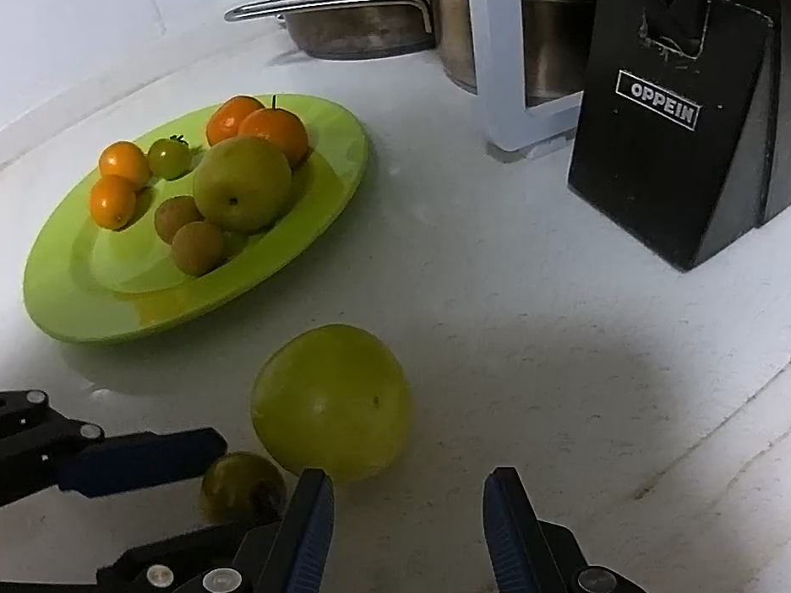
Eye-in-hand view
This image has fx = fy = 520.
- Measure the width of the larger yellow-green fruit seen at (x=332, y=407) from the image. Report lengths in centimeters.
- 5 centimeters
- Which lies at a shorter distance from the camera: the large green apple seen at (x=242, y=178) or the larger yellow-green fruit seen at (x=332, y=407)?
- the larger yellow-green fruit
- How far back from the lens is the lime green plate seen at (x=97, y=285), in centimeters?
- 25 centimeters
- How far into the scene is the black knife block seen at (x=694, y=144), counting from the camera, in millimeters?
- 169 millimeters
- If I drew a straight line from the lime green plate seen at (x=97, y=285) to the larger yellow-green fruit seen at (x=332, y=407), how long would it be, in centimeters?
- 19 centimeters
